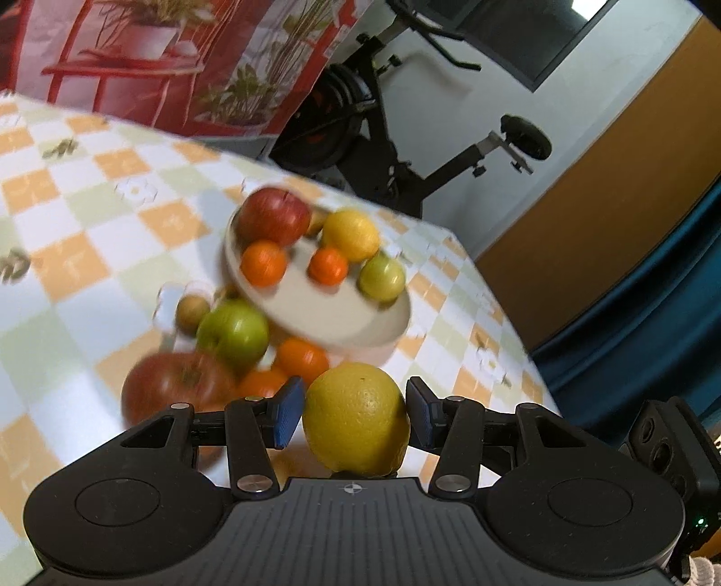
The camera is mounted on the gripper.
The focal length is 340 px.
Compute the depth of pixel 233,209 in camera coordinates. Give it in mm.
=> 321 millimeters
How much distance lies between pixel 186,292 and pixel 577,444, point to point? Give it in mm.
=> 247 millimeters
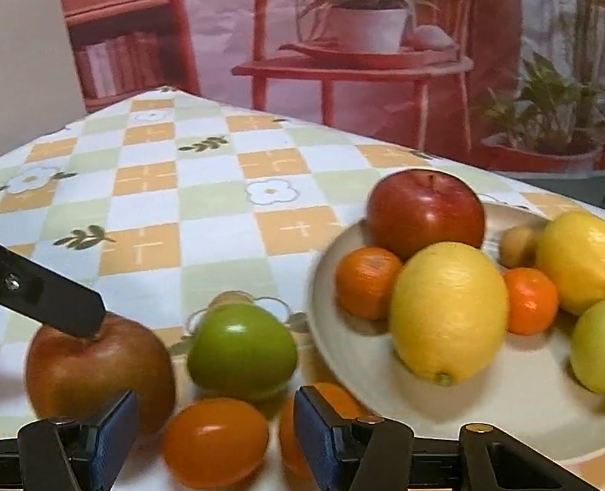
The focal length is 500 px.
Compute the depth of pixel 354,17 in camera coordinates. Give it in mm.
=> 825 millimeters
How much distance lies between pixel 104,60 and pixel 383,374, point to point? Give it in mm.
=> 779 millimeters
